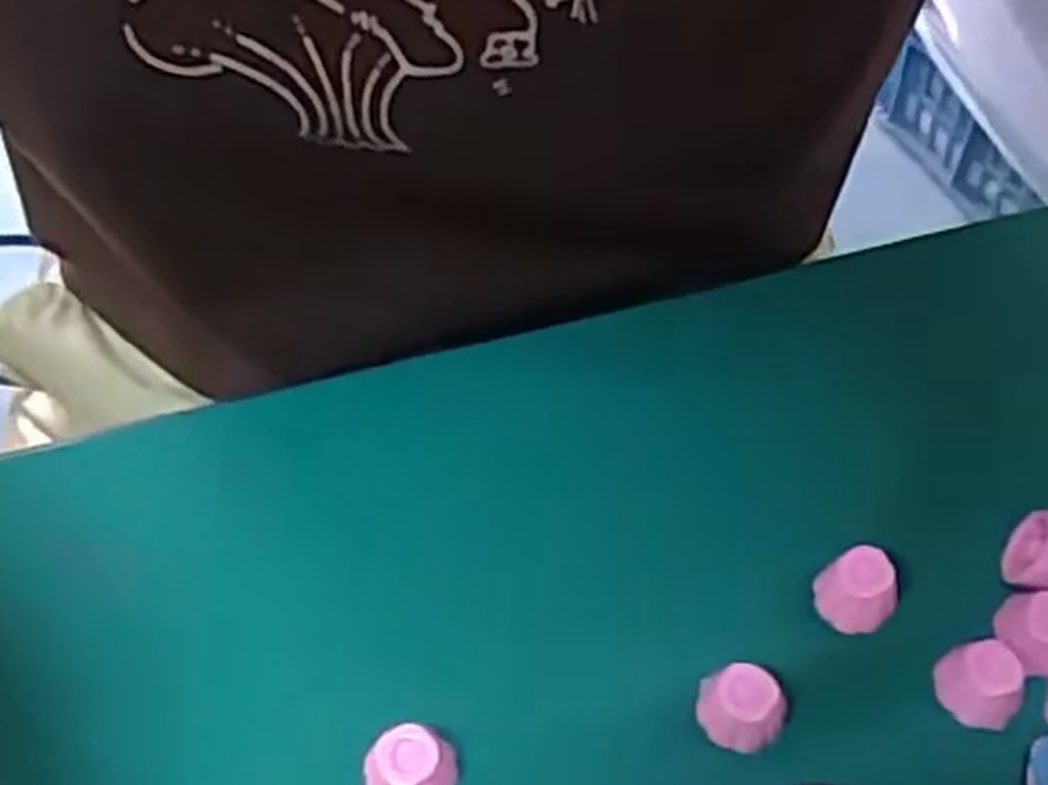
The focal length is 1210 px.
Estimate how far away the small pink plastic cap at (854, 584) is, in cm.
30.3
